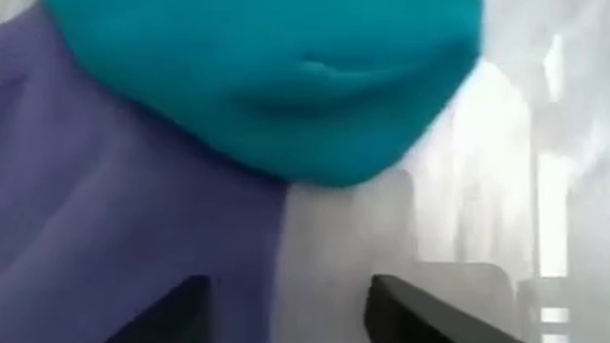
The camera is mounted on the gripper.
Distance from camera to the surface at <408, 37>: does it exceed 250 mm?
No

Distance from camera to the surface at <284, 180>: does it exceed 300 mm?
No

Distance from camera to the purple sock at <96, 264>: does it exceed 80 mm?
Yes

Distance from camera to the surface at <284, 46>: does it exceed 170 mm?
No

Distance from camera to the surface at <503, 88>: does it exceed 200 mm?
No

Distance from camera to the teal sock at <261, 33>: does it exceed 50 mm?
Yes

